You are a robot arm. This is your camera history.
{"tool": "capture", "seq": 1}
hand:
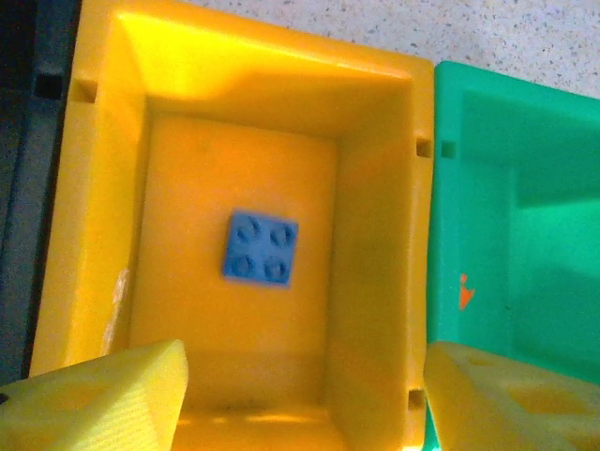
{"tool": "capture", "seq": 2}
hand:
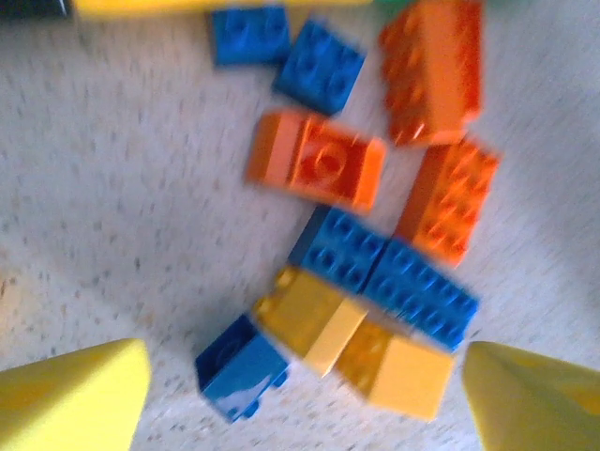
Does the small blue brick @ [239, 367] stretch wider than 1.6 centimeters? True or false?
True.
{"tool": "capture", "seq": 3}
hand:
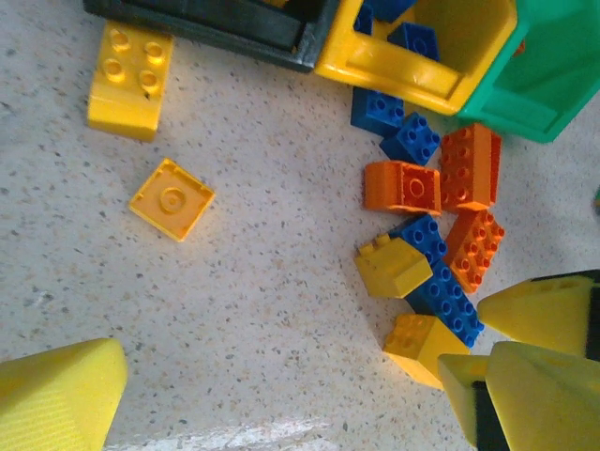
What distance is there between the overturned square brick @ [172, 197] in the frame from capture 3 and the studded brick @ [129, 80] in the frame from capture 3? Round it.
The distance separating the overturned square brick @ [172, 197] in the frame from capture 3 and the studded brick @ [129, 80] in the frame from capture 3 is roughly 6 centimeters.
